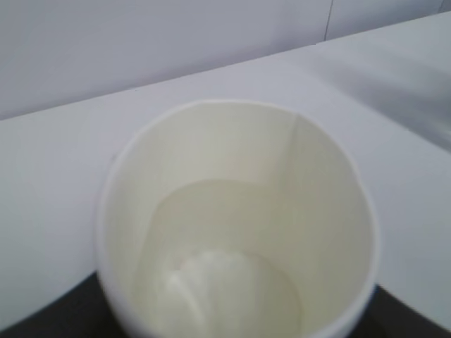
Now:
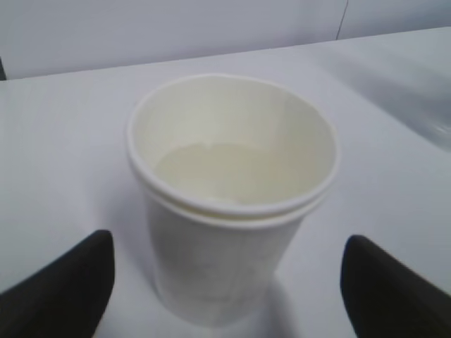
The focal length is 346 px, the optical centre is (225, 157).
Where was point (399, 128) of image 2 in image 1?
[409, 139]
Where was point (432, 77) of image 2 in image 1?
[432, 72]
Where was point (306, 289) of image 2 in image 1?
out of view
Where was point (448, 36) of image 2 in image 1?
[440, 23]
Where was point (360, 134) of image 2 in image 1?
[368, 151]
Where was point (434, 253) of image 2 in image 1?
out of view
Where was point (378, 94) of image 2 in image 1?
[379, 99]
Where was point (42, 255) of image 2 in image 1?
out of view
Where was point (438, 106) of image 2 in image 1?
[445, 107]
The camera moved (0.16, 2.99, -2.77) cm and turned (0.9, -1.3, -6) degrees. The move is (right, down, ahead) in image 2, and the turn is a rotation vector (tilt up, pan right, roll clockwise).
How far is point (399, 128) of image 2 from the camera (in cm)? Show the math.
In image 1: (409, 139)
Lens distortion: small
Corrected for the turn = (409, 139) rotated by (-0.9, 1.3, 6) degrees = (420, 164)
Disparity in y = 164 - 128 = 36 px
Pixels from centre = 164 - 157 = 7 px
Depth = (focal length × move down - pixels from centre × move ahead) / disparity = (346 × 2.99 - 7 × (-2.77)) / 36 = (1034.54 - (-19.39)) / 36 = 1053.93 / 36 = 29.3 cm
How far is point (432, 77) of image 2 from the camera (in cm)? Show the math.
In image 1: (432, 72)
Lens distortion: small
Corrected for the turn = (432, 72) rotated by (-0.9, 1.3, 6) degrees = (450, 99)
Disparity in y = 99 - 77 = 22 px
Pixels from centre = 99 - 157 = -58 px
Depth = (focal length × move down - pixels from centre × move ahead) / disparity = (346 × 2.99 - (-58) × (-2.77)) / 22 = (1034.54 - 160.66) / 22 = 873.88 / 22 = 39.7 cm
